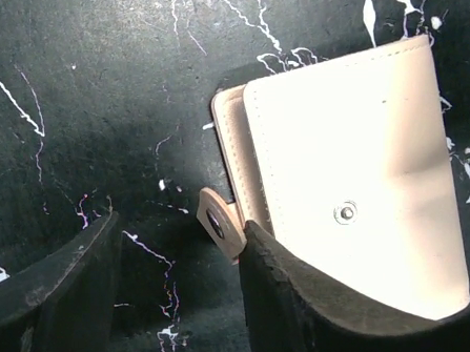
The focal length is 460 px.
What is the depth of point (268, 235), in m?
0.13
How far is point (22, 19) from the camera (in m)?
0.15
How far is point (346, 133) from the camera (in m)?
0.15
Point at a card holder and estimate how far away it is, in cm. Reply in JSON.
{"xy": [331, 130], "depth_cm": 15.4}
